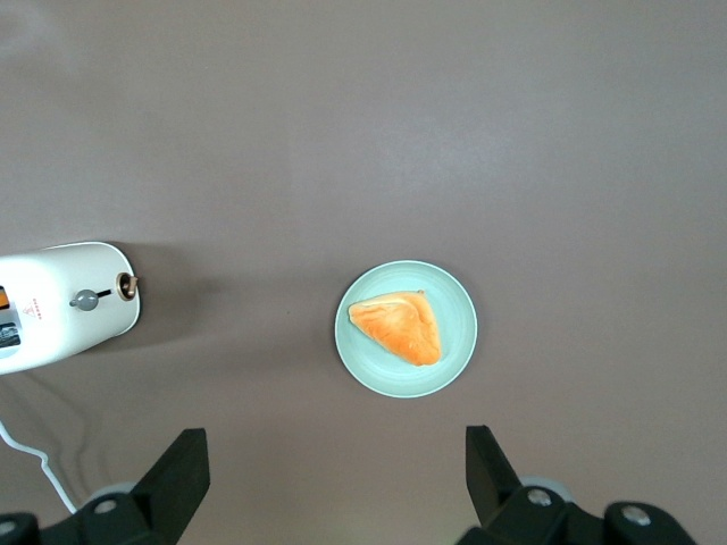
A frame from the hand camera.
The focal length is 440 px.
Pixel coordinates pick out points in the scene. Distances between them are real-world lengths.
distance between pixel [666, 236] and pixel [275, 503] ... 27.6 in.
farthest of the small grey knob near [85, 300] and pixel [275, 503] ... Pixel [275, 503].
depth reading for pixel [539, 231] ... 24.2 in.
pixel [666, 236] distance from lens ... 24.2 in.
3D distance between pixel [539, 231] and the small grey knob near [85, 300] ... 22.7 in.
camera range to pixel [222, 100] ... 23.2 in.
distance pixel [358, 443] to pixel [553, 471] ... 11.9 in.
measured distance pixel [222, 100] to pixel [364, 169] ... 8.4 in.
